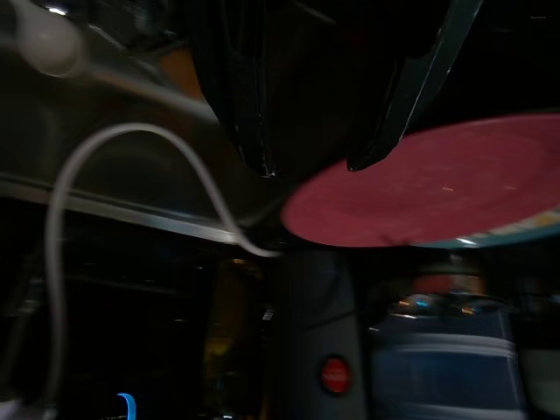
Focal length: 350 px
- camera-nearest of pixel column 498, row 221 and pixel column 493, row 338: Pixel column 498, row 221
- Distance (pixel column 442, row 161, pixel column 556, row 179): 8.5cm
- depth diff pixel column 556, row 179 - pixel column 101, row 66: -23.5cm
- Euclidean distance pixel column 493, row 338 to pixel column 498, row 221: 30.9cm
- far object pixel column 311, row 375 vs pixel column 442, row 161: Pixel column 311, row 375
